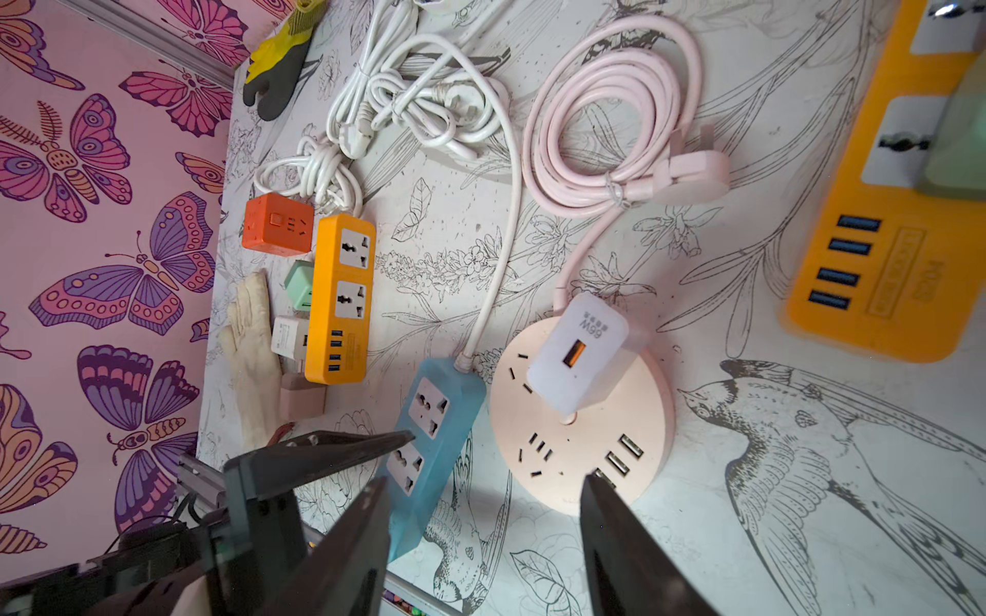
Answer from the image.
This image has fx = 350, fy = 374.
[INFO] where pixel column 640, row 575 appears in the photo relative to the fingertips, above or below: below
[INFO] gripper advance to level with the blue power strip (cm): 13.8
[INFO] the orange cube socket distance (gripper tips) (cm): 44.0
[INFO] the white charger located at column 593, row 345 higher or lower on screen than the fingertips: higher
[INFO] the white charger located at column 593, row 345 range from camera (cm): 15.3
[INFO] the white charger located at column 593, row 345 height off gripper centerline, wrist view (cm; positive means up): 0.3
